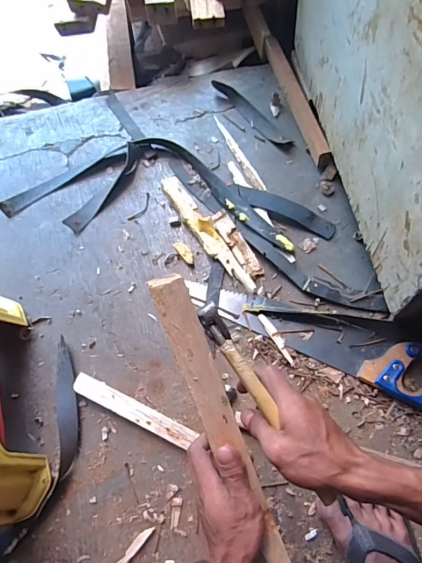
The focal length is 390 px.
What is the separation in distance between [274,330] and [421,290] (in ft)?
0.787

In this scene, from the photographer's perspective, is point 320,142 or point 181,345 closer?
point 181,345

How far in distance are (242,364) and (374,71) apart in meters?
0.423

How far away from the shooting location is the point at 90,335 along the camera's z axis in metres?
0.690

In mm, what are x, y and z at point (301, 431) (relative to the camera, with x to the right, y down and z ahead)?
(79, 131, 319)

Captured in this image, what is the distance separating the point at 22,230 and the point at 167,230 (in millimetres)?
274

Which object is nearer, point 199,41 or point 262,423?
point 262,423

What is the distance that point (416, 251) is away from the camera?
0.491m

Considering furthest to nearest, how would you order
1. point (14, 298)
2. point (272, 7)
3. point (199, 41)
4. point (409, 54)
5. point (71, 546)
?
point (199, 41), point (272, 7), point (14, 298), point (71, 546), point (409, 54)

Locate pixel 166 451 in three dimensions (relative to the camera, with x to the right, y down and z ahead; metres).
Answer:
(-0.071, 0.273, 0.596)

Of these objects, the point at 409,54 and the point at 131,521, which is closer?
the point at 409,54

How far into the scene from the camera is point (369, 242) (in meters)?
0.635

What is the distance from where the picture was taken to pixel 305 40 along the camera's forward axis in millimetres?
769

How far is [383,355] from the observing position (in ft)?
2.014

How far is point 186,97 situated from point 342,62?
0.355 metres

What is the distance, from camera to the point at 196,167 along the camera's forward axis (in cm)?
78.3

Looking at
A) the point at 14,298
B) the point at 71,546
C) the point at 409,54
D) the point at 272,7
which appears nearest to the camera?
the point at 409,54

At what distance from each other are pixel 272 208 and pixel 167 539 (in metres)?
0.579

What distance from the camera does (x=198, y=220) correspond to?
0.718 metres

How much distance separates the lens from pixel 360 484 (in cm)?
29.6

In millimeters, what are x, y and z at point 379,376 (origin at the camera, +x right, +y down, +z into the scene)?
(275, 155, 599)

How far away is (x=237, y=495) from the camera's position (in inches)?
13.35

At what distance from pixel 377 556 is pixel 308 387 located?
25.6 centimetres
